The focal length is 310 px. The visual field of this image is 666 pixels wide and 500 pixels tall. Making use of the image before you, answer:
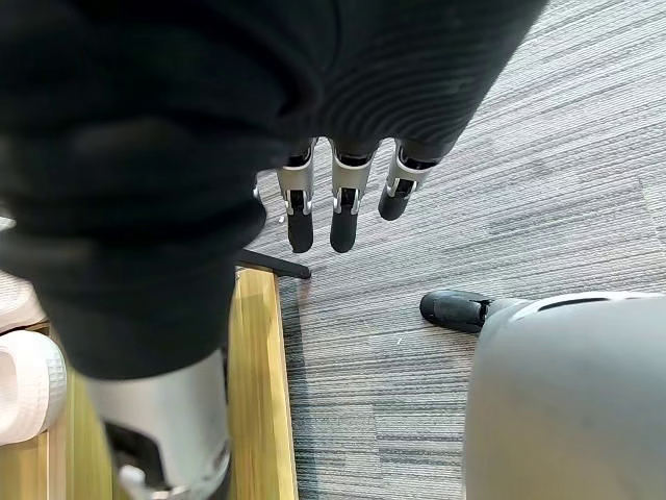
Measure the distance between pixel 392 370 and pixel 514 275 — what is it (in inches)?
10.16

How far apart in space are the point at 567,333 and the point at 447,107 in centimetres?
10.7

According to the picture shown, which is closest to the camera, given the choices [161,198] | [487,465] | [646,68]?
[161,198]

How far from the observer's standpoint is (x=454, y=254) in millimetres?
544

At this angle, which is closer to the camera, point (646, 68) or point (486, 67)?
point (486, 67)

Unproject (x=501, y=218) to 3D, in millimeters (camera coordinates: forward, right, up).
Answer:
(516, 288, 73)

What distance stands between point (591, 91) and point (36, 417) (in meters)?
0.783

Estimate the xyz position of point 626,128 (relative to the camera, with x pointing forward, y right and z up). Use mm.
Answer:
(454, 443, 197)

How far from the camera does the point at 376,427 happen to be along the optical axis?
1.868ft

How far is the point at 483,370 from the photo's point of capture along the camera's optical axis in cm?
14.6

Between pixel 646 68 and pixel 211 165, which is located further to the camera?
pixel 646 68

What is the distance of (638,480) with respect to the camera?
0.309 feet

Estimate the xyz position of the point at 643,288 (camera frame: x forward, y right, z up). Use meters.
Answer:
(0.423, 0.434, -0.034)

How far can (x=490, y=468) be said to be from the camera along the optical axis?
0.128 meters

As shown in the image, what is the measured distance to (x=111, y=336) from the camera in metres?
0.048

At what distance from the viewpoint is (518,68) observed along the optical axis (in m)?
0.533

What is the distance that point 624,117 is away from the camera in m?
0.457

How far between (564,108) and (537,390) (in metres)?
0.559

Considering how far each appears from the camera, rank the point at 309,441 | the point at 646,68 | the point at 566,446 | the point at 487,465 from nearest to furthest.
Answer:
1. the point at 566,446
2. the point at 487,465
3. the point at 646,68
4. the point at 309,441

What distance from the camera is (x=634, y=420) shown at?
9.9 cm

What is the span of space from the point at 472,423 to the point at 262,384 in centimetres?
49.5

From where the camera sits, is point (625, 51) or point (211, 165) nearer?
point (211, 165)

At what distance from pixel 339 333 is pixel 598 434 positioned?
536 millimetres
